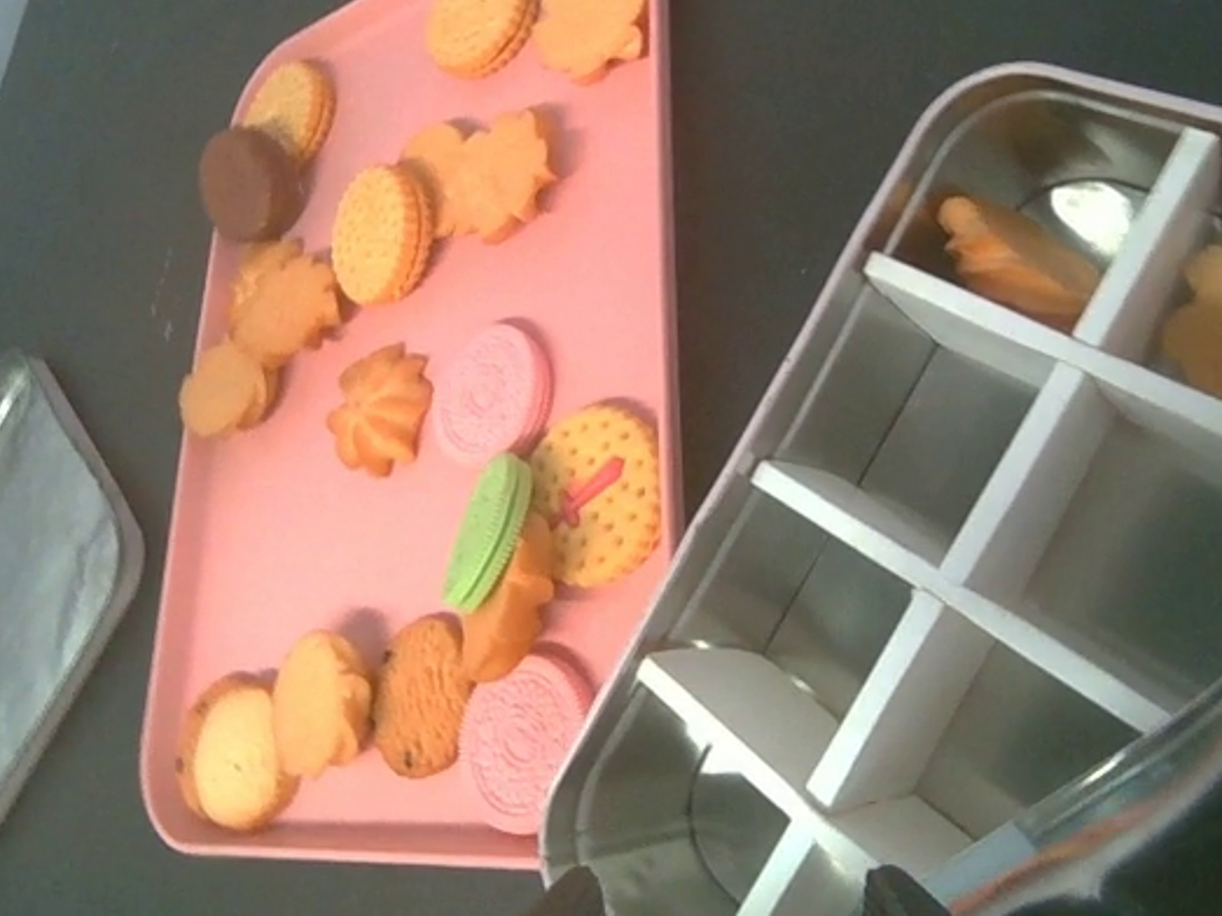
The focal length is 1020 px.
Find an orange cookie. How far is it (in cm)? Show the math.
Position in the image: (419, 688)
Opposite edges: (416, 777), (430, 617)
Size in pixels = √((430 − 416)² + (777 − 617)²) = 161 px
True size ≈ 4.3 cm
Depth = focal length × true size ÷ size in pixels = 1020 × 4.3 ÷ 161 = 27.2 cm
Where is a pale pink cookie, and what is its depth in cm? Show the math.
Position in the image: (531, 706)
Opposite edges: (481, 817), (549, 658)
Size in pixels = √((549 − 481)² + (817 − 658)²) = 173 px
True size ≈ 4.5 cm
Depth = focal length × true size ÷ size in pixels = 1020 × 4.5 ÷ 173 = 26.5 cm
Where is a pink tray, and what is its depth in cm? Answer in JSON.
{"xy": [309, 543], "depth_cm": 33.7}
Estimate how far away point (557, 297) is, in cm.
30.4
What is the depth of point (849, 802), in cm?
17.7
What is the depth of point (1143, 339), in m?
0.183
